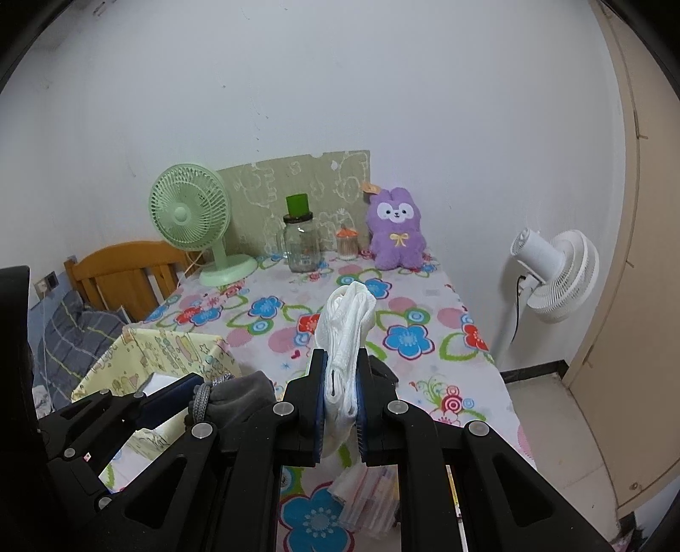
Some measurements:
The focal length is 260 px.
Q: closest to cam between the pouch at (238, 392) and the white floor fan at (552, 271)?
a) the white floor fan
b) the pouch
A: b
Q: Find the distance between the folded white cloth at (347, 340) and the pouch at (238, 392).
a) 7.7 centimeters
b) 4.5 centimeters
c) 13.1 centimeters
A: a
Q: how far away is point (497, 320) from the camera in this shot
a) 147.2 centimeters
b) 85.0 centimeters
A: b
